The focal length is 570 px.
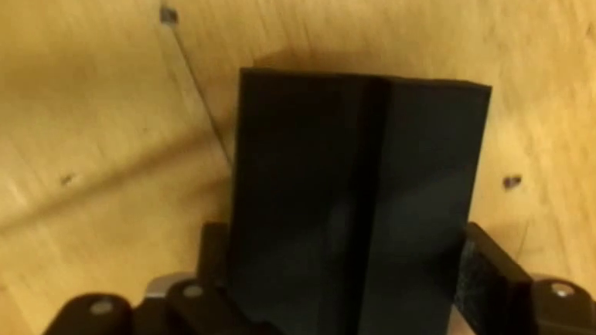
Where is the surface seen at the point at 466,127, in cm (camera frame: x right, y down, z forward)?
(4.3, -1.0, 15.2)

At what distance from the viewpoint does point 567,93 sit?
0.178 m

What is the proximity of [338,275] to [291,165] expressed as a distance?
3.5 cm

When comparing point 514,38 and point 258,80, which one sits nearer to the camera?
point 258,80

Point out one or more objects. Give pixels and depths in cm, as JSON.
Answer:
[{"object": "black bar", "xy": [342, 217], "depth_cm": 15.4}]

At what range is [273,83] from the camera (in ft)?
0.465

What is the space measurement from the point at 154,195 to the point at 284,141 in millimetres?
45

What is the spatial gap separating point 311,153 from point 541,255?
0.297ft

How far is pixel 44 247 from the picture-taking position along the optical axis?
161 mm

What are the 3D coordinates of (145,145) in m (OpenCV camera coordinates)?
(-0.044, -0.006, 0.159)

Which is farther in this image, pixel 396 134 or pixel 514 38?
pixel 514 38

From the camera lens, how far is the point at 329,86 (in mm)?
144

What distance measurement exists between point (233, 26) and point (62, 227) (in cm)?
7.7

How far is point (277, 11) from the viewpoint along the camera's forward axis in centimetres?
15.7

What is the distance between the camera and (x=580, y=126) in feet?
0.595

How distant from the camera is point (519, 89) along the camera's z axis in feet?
0.574

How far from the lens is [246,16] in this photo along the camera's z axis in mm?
156

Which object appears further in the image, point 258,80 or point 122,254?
point 122,254
